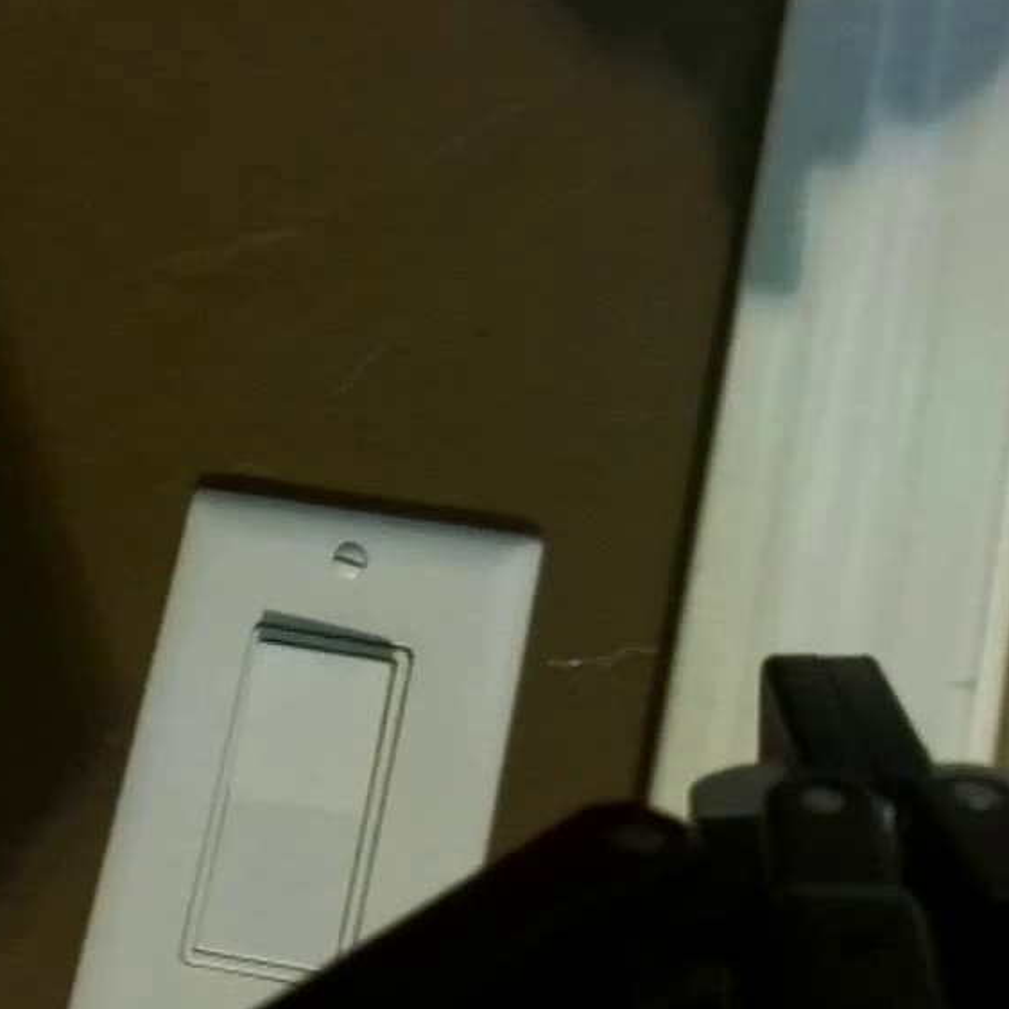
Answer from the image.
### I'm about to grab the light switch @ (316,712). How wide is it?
About 33 millimeters.

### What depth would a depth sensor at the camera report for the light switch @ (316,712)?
266 millimeters, roughly.

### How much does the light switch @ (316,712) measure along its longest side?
Best guess, 68 millimeters.

